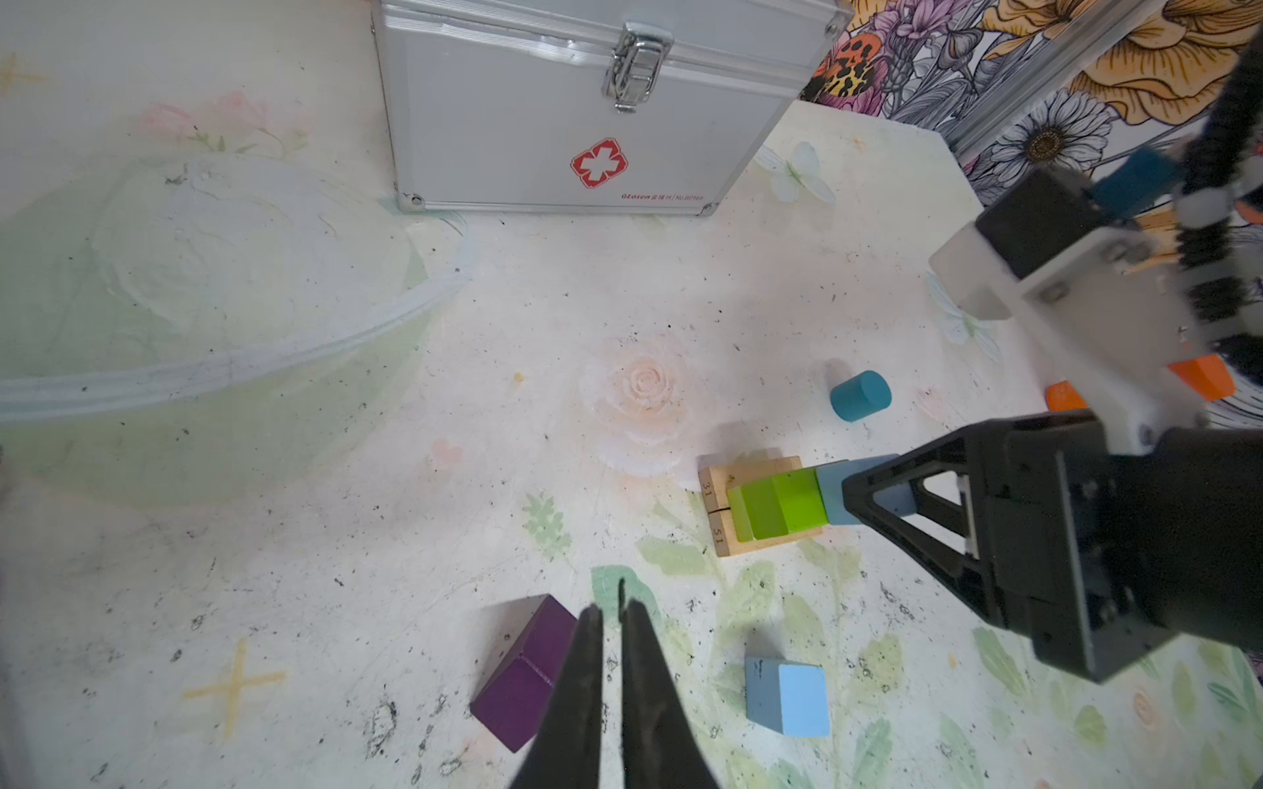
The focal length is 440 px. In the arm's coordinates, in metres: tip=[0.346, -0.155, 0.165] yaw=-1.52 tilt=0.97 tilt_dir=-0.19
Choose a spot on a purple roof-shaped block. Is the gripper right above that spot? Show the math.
Purple roof-shaped block: at (527, 669)
Where the gripper would land: (511, 627)
Offset right in the picture: about 0.004 m
Offset up in the picture: about -0.015 m
Picture right, in the arm's axes = (cos(yaw), sin(yaw)) = (cos(-1.52), sin(-1.52)) = (0.051, -0.999)
Picture up, in the arm's axes = (-sin(yaw), cos(yaw)) = (0.999, 0.051)
Move = offset right * picture right + offset up * picture up = 0.004 * (0.051, -0.999) + (-0.015) * (0.999, 0.051) = (-0.015, -0.005) m
New position = tip + move = (0.346, -0.155) + (-0.015, -0.005) = (0.331, -0.160) m
Length of the move = sqrt((-0.015)^2 + (-0.005)^2) = 0.016 m
Lined up (within 0.02 m)? 0.016 < 0.02, so yes
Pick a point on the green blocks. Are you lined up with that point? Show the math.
Green blocks: at (778, 505)
Where the gripper would land: (511, 627)
Offset right in the picture: about 0.127 m
Offset up in the picture: about 0.053 m
Picture right, in the arm's axes = (cos(yaw), sin(yaw)) = (cos(-1.52), sin(-1.52)) = (0.051, -0.999)
Picture up, in the arm's axes = (-sin(yaw), cos(yaw)) = (0.999, 0.051)
Move = offset right * picture right + offset up * picture up = 0.127 * (0.051, -0.999) + 0.053 * (0.999, 0.051) = (0.059, -0.124) m
New position = tip + move = (0.346, -0.155) + (0.059, -0.124) = (0.405, -0.279) m
Length of the move = sqrt(0.059^2 + (-0.124)^2) = 0.137 m
Lined up (within 0.02 m)? 0.137 >= 0.02, so no
